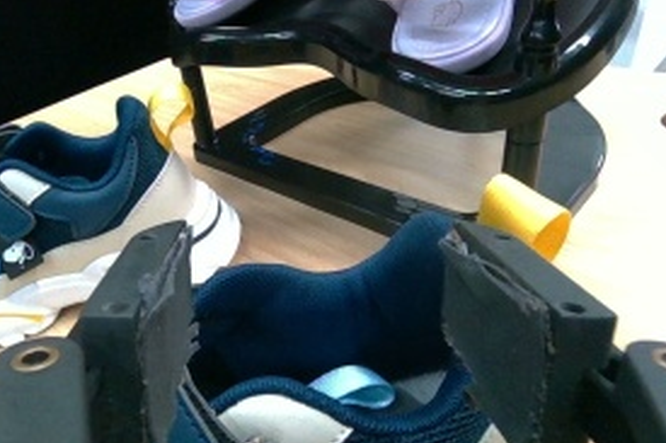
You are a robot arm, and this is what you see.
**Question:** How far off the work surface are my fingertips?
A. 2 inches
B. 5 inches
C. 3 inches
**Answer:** B

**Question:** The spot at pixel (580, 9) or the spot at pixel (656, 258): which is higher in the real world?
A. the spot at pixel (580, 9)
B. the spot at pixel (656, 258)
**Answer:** A

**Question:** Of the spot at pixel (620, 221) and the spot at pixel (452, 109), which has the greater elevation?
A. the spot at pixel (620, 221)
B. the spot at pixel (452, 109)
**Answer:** B

